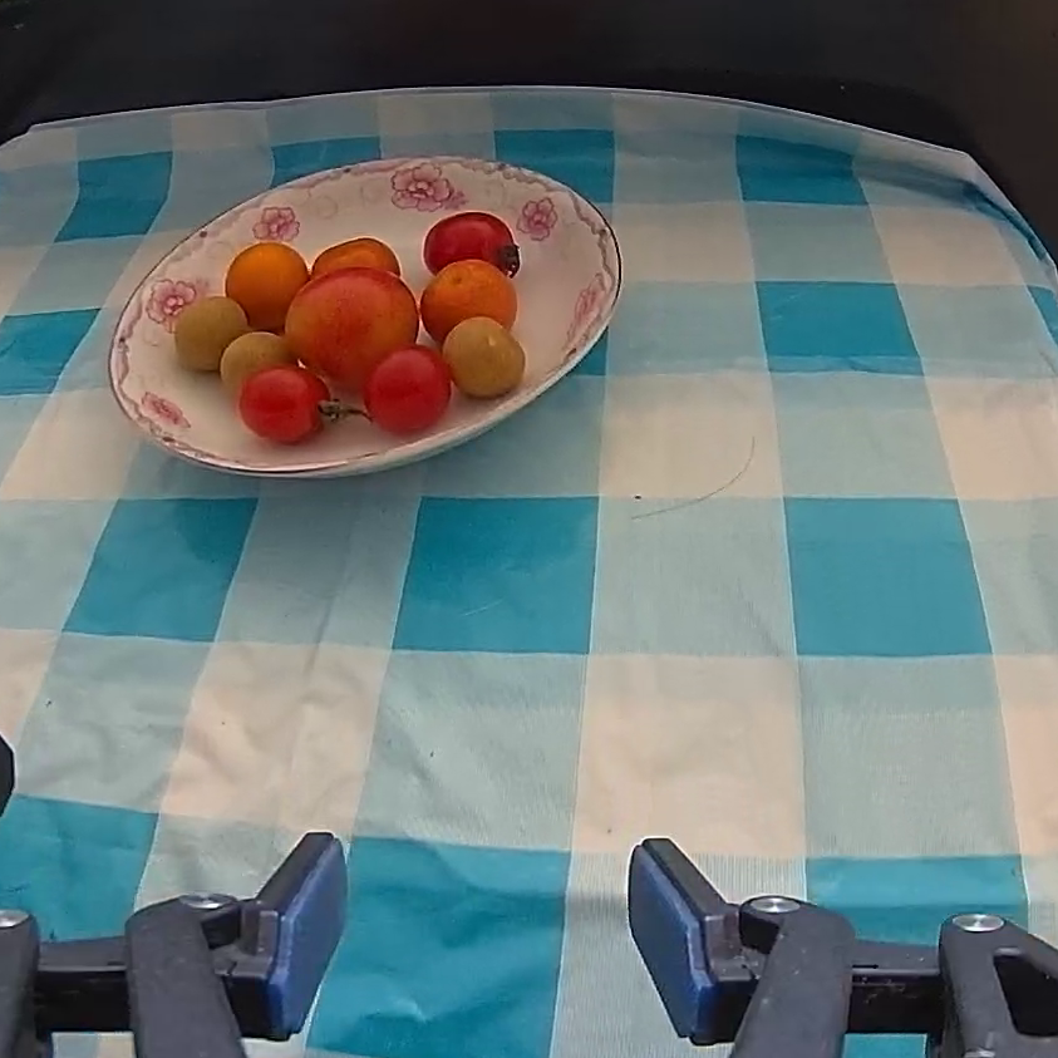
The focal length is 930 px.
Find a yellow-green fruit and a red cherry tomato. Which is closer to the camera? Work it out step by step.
Yellow-green fruit: pixel (207, 326), depth ≈ 31.1 cm
Red cherry tomato: pixel (409, 389), depth ≈ 28.2 cm
Compare the depths: 28.2 < 31.1
Closer: red cherry tomato
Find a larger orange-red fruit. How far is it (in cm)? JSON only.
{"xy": [353, 315], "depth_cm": 28.7}
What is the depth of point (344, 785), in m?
0.241
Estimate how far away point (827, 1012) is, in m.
0.073
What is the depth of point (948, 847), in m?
0.204
